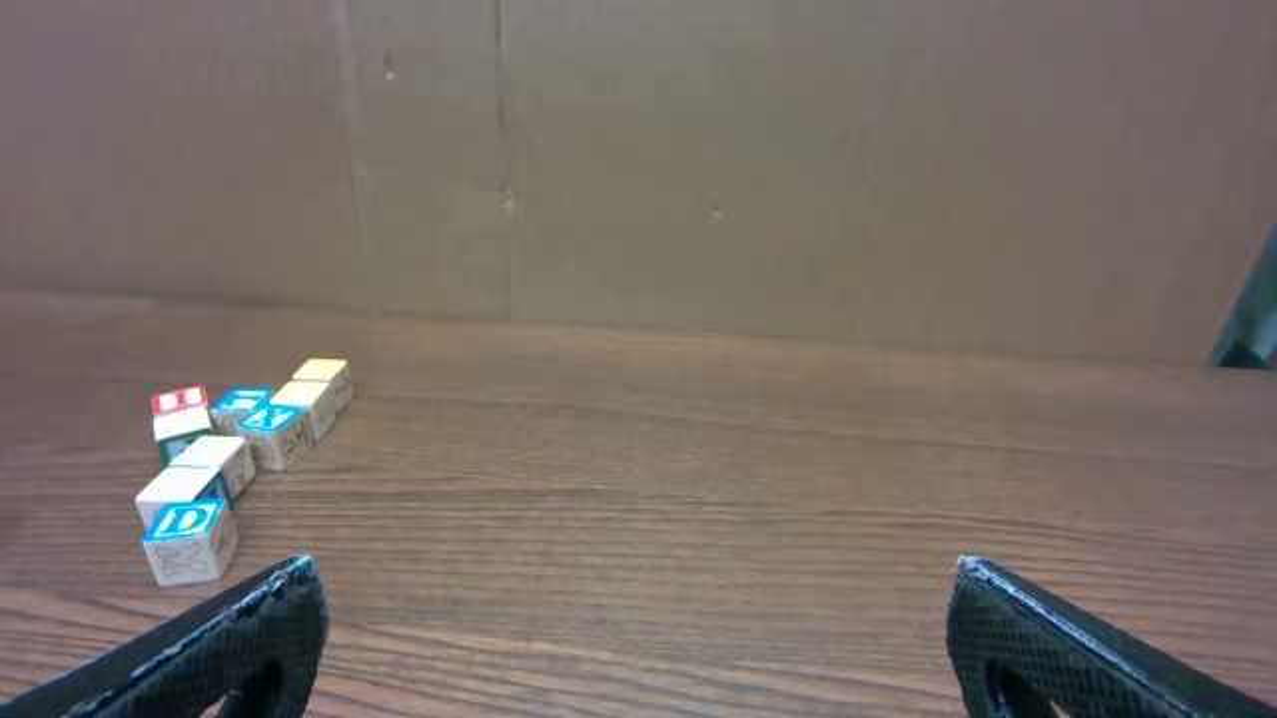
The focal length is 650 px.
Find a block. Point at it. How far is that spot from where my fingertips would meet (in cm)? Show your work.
Where the fingertips would meet: at (631, 594), depth ≈ 9.5 cm
Block: at (192, 537), depth ≈ 31.8 cm
Forward = object depth - fingertip depth = 31.8 - 9.5 = 22.3 cm
Right of the fingertips ≈ -21.8 cm
Down from the fingertips ≈ 5.5 cm
Total distance = √(forward² + right² + down²) = √(22.3² + (-21.8)² + 5.5²) = 31.7 cm
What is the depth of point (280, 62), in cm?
56.6
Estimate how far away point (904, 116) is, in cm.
53.4
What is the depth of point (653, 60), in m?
0.536
